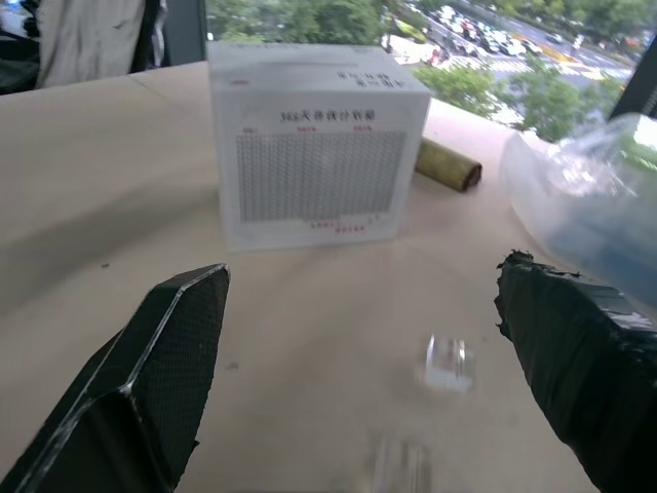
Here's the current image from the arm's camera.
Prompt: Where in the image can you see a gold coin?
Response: not in this picture

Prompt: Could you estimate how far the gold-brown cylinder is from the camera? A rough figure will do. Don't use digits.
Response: forty-seven centimetres

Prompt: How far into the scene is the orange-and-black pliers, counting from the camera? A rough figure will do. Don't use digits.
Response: not in the image

